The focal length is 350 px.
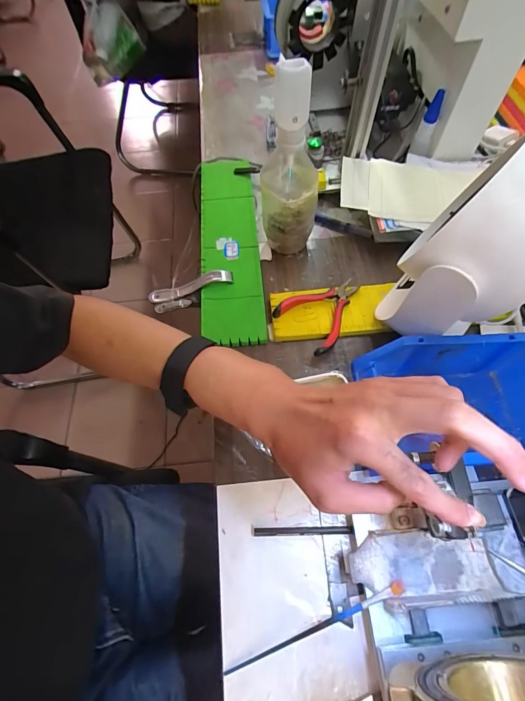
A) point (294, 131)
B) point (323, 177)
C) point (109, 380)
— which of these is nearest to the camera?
point (294, 131)

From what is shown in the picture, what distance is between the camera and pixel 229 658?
29.0cm

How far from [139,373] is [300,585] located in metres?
0.240

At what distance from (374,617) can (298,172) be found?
18.79 inches

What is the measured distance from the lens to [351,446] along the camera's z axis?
0.192 meters

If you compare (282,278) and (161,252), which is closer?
(282,278)

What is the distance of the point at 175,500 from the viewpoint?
468 millimetres

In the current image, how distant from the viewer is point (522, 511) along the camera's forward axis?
30.3cm

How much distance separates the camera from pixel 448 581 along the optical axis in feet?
0.965

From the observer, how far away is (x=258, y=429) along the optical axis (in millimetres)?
248

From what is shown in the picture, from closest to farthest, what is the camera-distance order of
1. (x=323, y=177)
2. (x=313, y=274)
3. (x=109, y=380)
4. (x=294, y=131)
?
(x=294, y=131) < (x=313, y=274) < (x=323, y=177) < (x=109, y=380)

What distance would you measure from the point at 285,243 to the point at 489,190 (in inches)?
10.29

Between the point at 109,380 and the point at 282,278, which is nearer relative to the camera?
the point at 282,278

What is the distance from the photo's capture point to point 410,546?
30.6 centimetres

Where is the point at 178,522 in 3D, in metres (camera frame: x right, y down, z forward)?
(-0.106, 0.216, 0.436)

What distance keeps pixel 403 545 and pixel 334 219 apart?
43.6cm

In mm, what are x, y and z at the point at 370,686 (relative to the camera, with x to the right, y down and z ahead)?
(87, 272, 280)

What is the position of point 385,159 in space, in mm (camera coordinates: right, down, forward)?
(182, -282, 511)

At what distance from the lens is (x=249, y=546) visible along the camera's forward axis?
328mm

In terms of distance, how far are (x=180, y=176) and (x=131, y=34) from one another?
0.581 meters

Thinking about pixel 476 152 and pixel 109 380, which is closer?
pixel 476 152

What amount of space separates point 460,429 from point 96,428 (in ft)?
4.035

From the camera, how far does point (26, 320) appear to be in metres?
0.294
